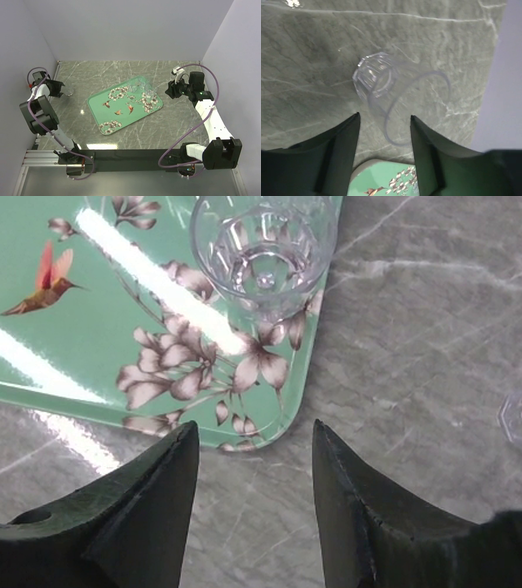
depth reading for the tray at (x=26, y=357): 35 centimetres.
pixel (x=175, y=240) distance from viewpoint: 35 centimetres.
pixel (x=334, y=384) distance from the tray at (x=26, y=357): 23 centimetres.
